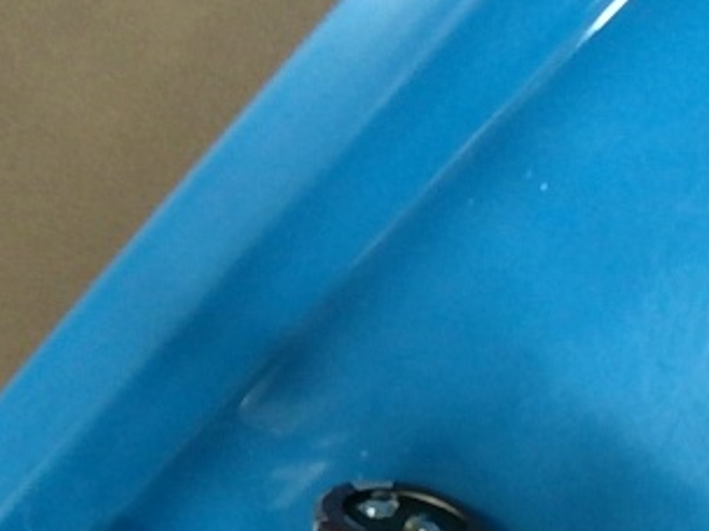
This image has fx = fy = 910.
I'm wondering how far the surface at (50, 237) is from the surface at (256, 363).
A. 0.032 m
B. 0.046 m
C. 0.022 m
B
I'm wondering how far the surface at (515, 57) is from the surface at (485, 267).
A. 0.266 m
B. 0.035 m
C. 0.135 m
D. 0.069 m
B
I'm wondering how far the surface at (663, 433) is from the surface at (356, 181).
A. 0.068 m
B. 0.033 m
A
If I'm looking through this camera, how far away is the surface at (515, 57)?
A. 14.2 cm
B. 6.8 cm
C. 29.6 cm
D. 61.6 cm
A
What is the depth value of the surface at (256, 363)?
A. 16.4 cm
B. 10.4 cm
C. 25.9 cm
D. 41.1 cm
A
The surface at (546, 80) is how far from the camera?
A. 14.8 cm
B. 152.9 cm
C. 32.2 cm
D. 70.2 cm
A
